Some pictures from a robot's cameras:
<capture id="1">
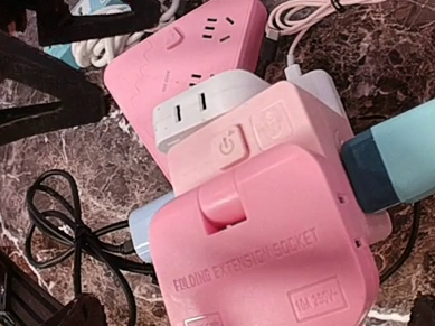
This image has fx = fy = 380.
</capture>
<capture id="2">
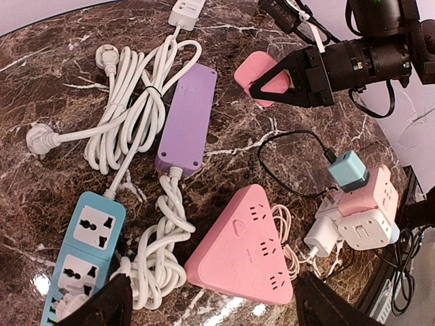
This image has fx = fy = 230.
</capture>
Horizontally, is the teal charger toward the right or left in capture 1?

right

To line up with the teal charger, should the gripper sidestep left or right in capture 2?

right

